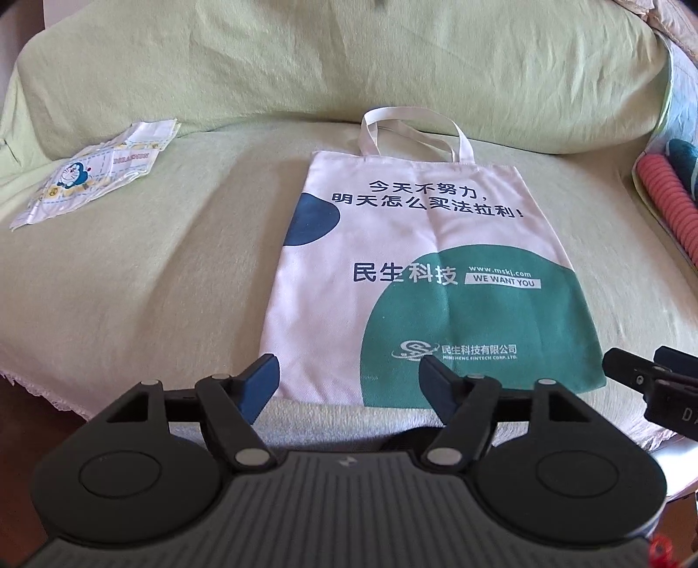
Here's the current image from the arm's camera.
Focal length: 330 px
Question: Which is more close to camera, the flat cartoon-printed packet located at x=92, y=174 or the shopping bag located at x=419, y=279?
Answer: shopping bag

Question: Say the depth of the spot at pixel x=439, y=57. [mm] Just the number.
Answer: 473

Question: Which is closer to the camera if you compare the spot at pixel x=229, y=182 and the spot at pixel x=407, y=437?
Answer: spot at pixel x=407, y=437

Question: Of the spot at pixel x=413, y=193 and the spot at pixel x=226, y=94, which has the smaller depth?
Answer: spot at pixel x=413, y=193

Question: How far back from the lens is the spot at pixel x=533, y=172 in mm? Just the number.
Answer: 493

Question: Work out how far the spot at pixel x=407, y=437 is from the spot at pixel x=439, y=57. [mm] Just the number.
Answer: 594

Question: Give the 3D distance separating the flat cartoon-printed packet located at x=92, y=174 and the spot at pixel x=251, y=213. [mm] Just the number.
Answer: 399

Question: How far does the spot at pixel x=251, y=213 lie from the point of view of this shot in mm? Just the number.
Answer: 387

